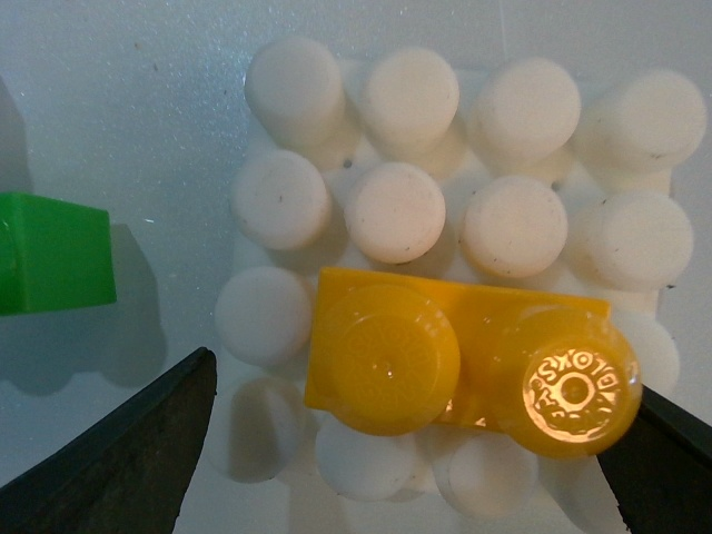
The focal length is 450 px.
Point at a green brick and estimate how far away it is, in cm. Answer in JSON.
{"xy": [51, 251], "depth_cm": 11.9}
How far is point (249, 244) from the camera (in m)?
0.114
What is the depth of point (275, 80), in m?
0.104
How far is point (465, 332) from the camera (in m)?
0.087
